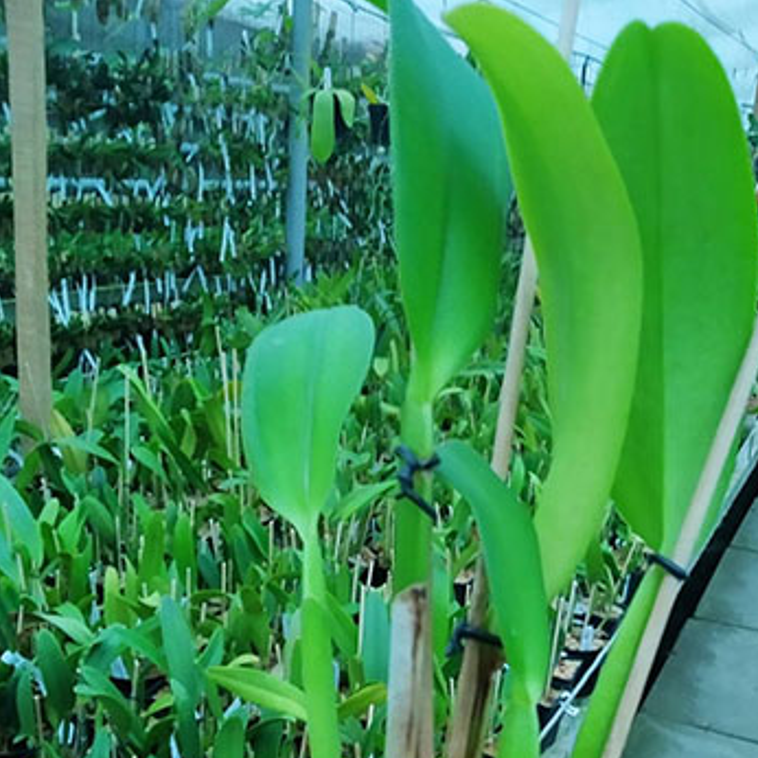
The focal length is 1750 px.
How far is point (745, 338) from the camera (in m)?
0.48
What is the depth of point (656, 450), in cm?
49.4
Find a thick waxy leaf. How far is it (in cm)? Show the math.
Pixel: (568, 272)
Endpoints: (524, 23), (568, 579)
Apparent size = sqrt((568 - 524)^2 + (579 - 23)^2) = 558 px
Physical size ≈ 14.4 cm
Distance from the camera = focal length * physical size / apparent size = 1750 * 14.4 / 558 = 45.2 cm
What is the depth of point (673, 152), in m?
0.46
